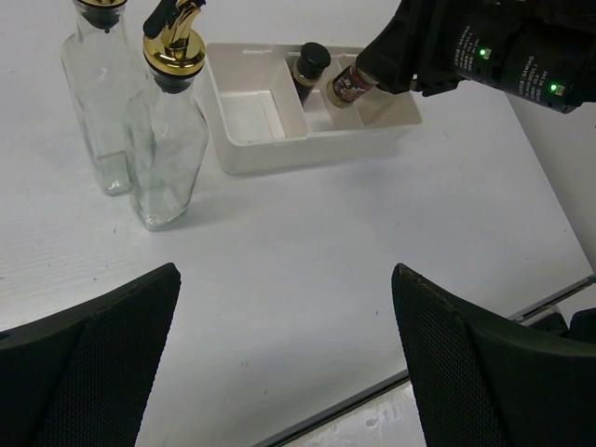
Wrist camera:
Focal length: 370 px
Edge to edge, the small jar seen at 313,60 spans 1.4 inches.
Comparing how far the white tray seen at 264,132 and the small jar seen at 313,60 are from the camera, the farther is the white tray.
